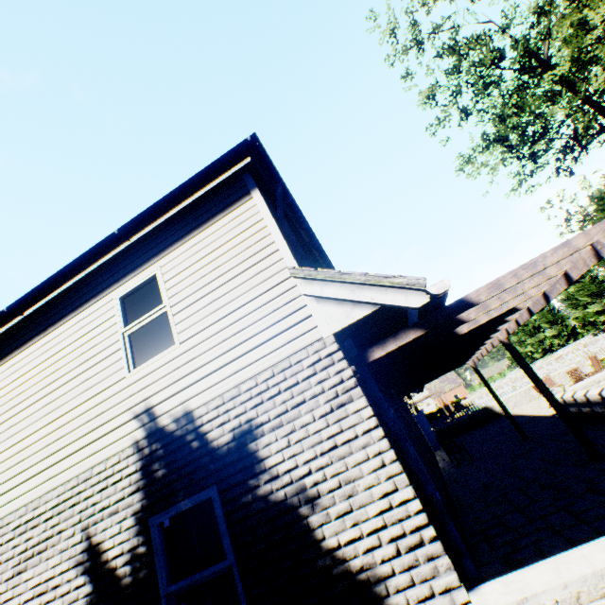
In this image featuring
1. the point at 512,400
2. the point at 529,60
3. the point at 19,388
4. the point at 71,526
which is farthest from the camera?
the point at 512,400

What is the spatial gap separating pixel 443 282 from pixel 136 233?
4935 mm

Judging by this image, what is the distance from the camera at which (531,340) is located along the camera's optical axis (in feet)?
185

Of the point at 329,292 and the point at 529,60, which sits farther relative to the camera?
the point at 529,60

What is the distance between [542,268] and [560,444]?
7.79 m

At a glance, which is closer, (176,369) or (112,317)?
(176,369)

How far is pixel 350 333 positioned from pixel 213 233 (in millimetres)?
2800

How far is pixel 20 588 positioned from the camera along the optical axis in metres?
4.11

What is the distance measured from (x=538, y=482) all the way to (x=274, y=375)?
6.84 m

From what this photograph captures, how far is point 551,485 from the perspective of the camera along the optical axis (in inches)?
242

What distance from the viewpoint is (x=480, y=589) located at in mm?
2625

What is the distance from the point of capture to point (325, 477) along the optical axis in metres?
3.26

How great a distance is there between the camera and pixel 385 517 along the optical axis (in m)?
2.97

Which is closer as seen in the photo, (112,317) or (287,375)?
(287,375)

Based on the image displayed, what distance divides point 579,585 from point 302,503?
7.68 ft

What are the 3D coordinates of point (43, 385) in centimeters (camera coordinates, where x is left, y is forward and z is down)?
(447, 523, 143)

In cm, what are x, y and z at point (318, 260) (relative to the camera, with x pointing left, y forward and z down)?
(-43, 837, -116)

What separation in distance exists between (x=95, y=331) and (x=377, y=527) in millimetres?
5140

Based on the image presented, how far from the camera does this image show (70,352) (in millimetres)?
5266

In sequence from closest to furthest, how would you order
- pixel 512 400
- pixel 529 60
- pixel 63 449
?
pixel 63 449 → pixel 529 60 → pixel 512 400

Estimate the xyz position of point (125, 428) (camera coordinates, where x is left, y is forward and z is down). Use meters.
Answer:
(2.55, 4.36, 1.82)

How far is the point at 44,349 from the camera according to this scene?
552 centimetres

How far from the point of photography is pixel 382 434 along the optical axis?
321cm
